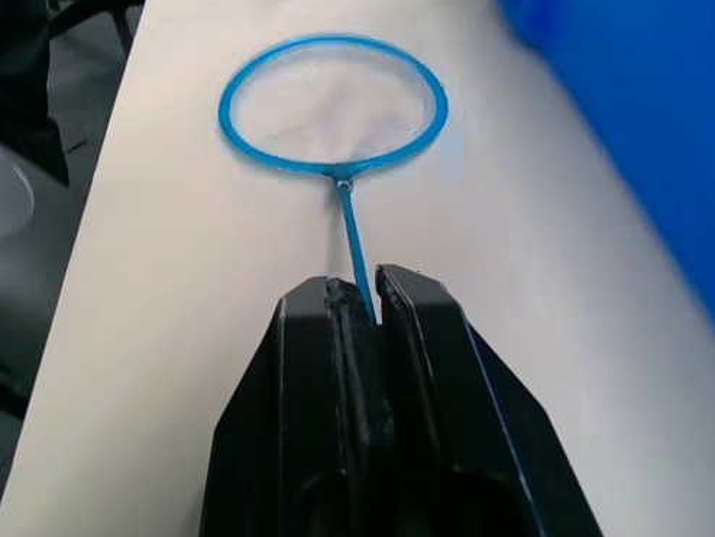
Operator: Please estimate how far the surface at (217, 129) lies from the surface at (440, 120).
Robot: That's roughly 74 mm.
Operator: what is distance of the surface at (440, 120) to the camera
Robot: The surface at (440, 120) sits about 186 mm away.
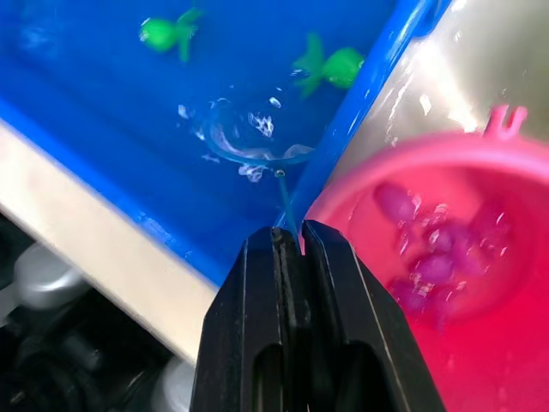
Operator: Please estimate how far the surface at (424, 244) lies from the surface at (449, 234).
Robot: That's roughly 13 mm.
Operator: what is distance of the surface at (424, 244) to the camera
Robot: The surface at (424, 244) sits about 170 mm away.
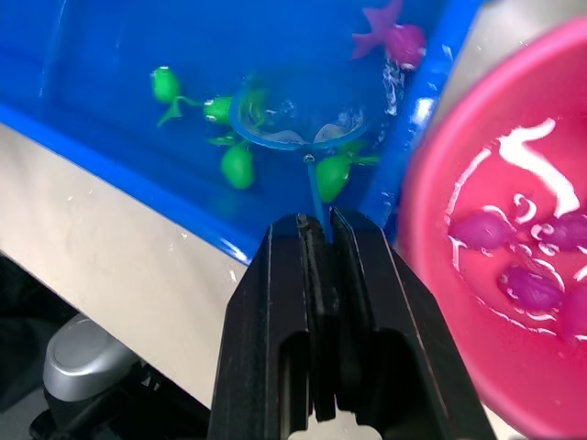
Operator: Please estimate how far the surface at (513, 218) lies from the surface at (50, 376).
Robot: That's roughly 460 mm.
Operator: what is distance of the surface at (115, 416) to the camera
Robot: The surface at (115, 416) sits about 376 mm away.
